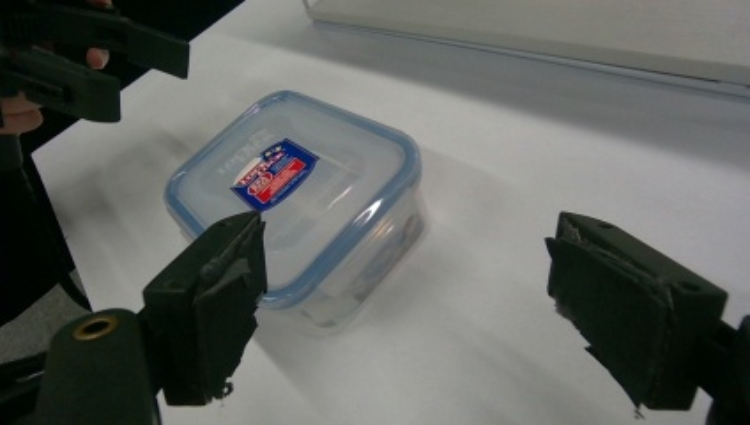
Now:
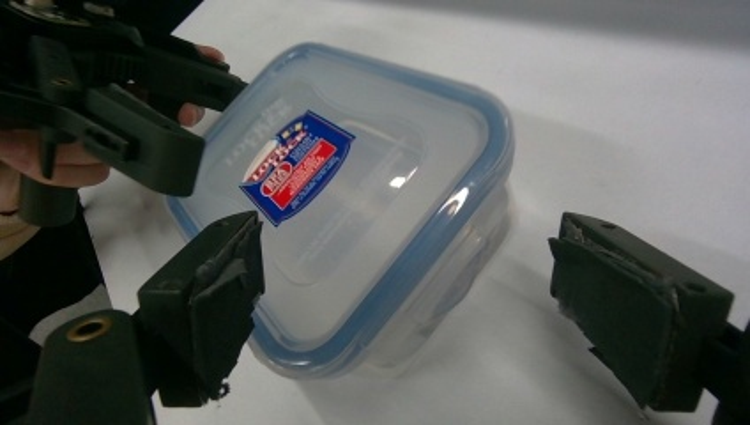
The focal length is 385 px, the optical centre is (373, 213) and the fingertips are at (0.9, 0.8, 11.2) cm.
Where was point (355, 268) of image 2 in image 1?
[312, 241]
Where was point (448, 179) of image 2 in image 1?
[375, 189]
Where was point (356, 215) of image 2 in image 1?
[315, 208]
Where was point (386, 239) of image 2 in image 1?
[332, 226]
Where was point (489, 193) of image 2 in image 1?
[400, 197]
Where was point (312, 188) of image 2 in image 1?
[286, 190]
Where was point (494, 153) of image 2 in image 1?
[405, 174]
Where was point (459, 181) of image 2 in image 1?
[380, 191]
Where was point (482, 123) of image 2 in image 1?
[401, 153]
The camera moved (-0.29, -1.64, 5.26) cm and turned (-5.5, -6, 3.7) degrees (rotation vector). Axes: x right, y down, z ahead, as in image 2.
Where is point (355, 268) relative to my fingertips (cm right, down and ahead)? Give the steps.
Same point in image 1: (312, 241)
Lens distortion: small
Without the rotation = (312, 241) rotated by (5.5, 6, -3.7) degrees = (354, 206)
Disparity in y = 206 - 268 = -62 px
Pixels from centre = 206 - 213 = -7 px
Depth = (focal length · move down - pixels from centre · move ahead) / disparity = (385 · (-1.64) - (-7) · 5.26) / (-62) = (-631.4 - (-36.82)) / (-62) = -594.58 / (-62) = 9.6 cm
Right of the camera = (x - centre x) · depth / focal length = (355 - 373) · 9.6 / 385 = -0.4 cm
Down from the camera = (y - centre y) · depth / focal length = (268 - 213) · 9.6 / 385 = 1.4 cm
Offset = (right, down, depth) - fingertips = (-0.4, 1.4, 9.6) - (0.9, 0.8, 11.2) = (-1.3, 0.6, -1.6) cm
If I closed now, would that point be between the fingertips? yes
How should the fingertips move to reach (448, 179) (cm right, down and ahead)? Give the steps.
Same point in image 1: (375, 189)
Lens distortion: small
Without the rotation = (375, 189) rotated by (5.5, 6, -3.7) degrees = (413, 150)
Disparity in x = 413 - 448 = -35 px
Pixels from centre = 413 - 373 = 40 px
Depth = (focal length · move right - pixels from centre · move ahead) / disparity = (385 · (-0.29) - 40 · 5.26) / (-35) = (-111.65 - 210.4) / (-35) = -322.05 / (-35) = 9.2 cm
Right of the camera = (x - centre x) · depth / focal length = (448 - 373) · 9.2 / 385 = 1.8 cm
Down from the camera = (y - centre y) · depth / focal length = (179 - 213) · 9.2 / 385 = -0.8 cm
Offset = (right, down, depth) - fingertips = (1.8, -0.8, 9.2) - (0.9, 0.8, 11.2) = (0.9, -1.6, -2.0) cm
If I closed now, would that point be between the fingertips? no
